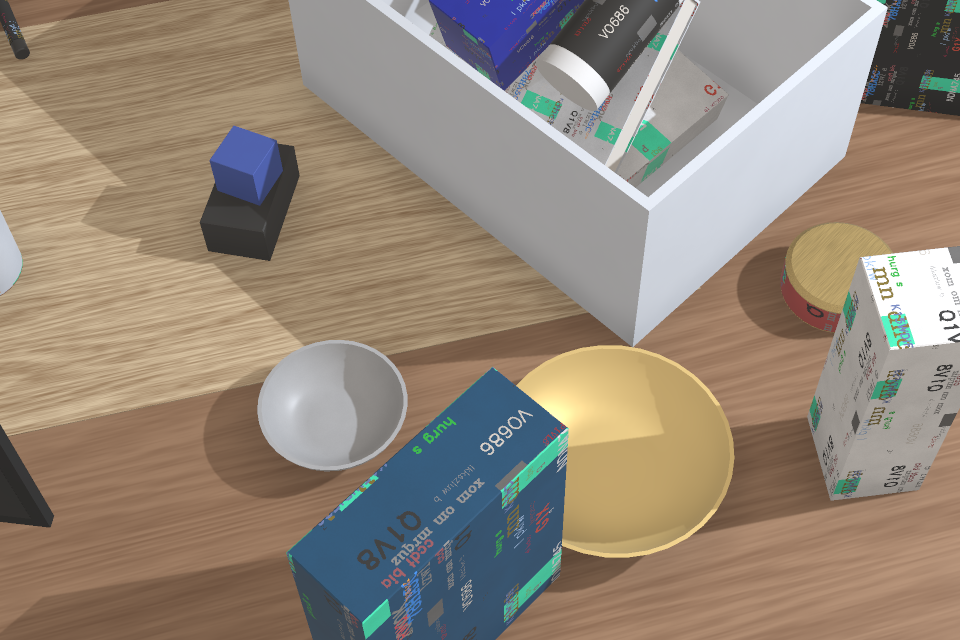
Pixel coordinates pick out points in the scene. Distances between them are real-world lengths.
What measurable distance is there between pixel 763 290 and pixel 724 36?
0.738 ft

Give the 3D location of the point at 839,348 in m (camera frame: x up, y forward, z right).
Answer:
(-0.019, 0.999, 0.239)

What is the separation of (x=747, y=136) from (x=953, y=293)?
0.650 ft

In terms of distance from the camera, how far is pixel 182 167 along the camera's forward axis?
1.242 metres

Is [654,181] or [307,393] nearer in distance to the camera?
[307,393]

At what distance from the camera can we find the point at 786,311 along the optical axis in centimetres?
115.3

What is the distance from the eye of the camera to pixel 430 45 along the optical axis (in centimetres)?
108.0

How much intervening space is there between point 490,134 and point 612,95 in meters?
0.112

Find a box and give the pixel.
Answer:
(890, 374)

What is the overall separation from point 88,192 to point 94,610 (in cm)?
36.8

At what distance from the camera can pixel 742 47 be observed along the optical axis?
1231 mm

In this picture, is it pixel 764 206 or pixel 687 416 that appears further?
pixel 764 206

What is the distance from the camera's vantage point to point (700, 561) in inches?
41.00

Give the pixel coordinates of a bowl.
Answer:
[332,405]

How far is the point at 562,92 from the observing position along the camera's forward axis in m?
1.122

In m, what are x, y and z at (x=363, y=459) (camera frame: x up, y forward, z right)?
(-0.098, 1.055, -0.082)

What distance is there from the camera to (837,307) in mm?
1114

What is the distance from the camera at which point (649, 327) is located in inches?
44.78

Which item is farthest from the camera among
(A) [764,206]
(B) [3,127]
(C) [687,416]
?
(B) [3,127]
